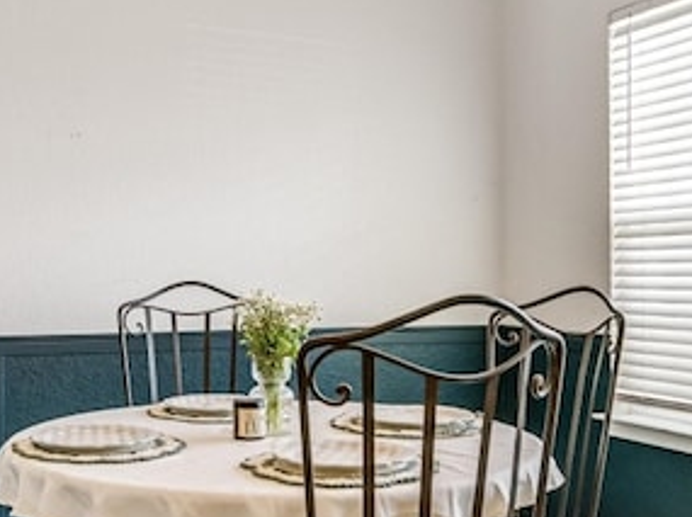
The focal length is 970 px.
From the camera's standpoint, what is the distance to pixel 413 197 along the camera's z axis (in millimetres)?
4193

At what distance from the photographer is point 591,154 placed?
3874 millimetres

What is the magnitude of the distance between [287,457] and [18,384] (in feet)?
6.23

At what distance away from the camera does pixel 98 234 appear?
11.7ft

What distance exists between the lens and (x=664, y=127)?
11.5 ft

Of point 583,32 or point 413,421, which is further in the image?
point 583,32

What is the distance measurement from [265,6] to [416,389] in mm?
1672

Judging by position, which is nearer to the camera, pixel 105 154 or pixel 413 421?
pixel 413 421

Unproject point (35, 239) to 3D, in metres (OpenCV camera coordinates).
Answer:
(-1.15, -0.07, 3.48)

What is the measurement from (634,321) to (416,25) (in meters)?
1.52

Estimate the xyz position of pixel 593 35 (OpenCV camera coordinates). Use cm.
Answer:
(91, -84, 384)

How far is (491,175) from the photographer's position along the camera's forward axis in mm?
4345

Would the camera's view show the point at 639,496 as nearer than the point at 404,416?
No

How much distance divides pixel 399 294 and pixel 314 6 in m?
1.24

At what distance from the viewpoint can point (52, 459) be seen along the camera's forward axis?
1835 millimetres

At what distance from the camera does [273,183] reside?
12.8 feet

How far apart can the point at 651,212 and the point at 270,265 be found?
140 cm

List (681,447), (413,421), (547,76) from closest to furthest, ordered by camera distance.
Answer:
(413,421) → (681,447) → (547,76)

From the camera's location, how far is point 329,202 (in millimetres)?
4019

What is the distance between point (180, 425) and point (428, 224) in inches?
84.3

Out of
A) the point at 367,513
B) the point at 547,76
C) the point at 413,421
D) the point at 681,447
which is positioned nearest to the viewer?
the point at 367,513

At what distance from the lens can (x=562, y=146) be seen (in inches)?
158

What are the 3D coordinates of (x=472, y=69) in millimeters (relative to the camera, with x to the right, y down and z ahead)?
(528, -816, 4314)
